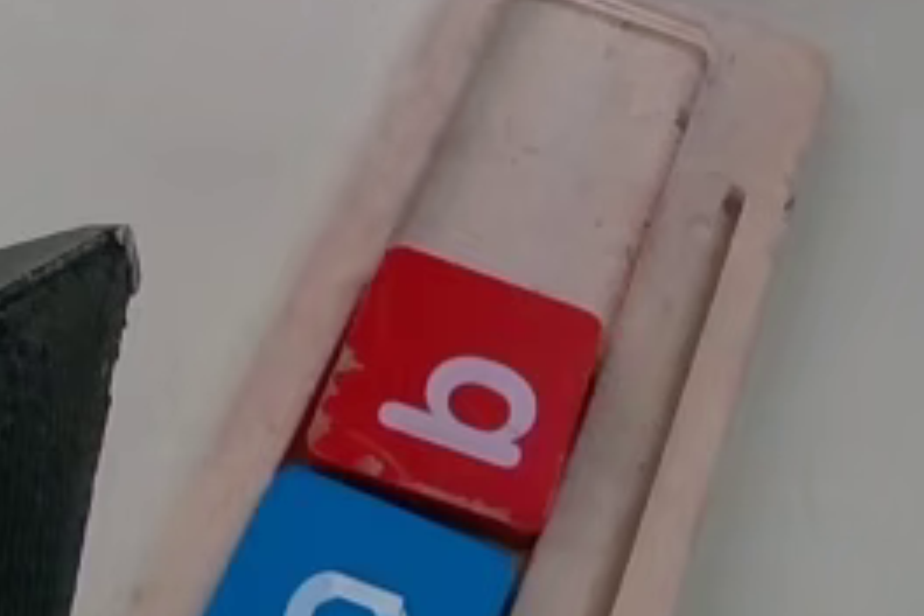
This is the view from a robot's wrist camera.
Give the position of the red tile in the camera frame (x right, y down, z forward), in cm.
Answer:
-0.3, 2.7, 17.5
